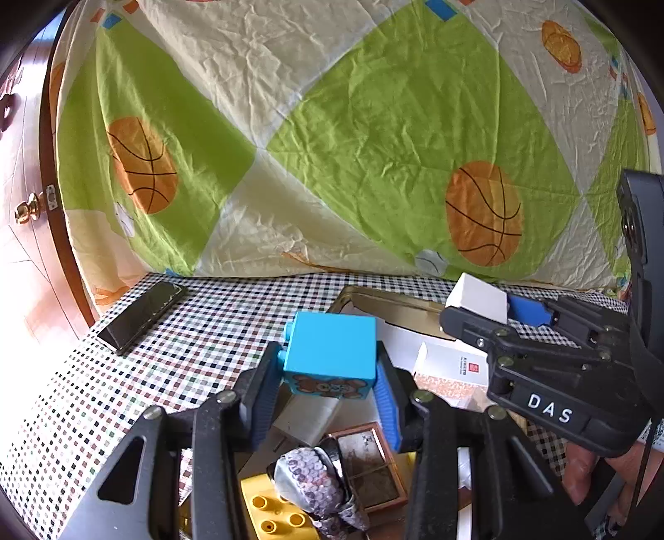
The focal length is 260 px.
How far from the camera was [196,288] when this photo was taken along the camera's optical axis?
1.211ft

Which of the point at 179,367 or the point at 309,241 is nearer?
the point at 179,367

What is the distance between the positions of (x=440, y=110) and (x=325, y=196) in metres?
0.193

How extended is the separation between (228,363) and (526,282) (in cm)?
50.1

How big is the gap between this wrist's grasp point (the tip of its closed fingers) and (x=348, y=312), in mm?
168

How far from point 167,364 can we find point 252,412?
23.0 cm

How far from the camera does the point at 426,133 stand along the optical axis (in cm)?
25.2

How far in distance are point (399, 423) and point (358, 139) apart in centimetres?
29.1

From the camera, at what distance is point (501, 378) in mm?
77

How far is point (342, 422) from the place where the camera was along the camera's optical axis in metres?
0.185

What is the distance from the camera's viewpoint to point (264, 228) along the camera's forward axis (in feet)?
1.145

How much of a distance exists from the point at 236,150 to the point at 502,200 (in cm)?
38.0

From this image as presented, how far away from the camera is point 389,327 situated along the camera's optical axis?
0.290 m

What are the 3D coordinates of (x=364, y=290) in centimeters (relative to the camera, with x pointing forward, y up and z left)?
(29.0, -0.8, -4.6)

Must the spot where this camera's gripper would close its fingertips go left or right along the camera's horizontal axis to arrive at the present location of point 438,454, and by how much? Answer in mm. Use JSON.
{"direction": "right", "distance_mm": 30}

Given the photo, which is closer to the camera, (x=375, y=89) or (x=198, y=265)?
(x=375, y=89)

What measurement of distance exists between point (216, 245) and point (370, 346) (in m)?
0.319

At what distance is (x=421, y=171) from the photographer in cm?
28.0

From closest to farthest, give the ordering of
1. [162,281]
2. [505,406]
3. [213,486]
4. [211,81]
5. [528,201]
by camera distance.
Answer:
1. [213,486]
2. [505,406]
3. [211,81]
4. [528,201]
5. [162,281]

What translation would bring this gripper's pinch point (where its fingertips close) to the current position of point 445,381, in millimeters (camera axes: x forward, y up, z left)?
(67, -53, -109)

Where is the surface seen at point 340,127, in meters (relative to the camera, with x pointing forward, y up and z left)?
(0.257, 0.183, -0.019)

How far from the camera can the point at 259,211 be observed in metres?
0.337

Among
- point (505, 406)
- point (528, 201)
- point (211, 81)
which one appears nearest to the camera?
point (505, 406)

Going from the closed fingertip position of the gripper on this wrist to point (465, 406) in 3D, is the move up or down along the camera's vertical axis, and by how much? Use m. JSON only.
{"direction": "down", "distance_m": 0.057}

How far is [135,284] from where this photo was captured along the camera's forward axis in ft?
1.337

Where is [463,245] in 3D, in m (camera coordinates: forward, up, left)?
(0.329, 0.056, -0.203)

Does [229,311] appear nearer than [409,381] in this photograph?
No
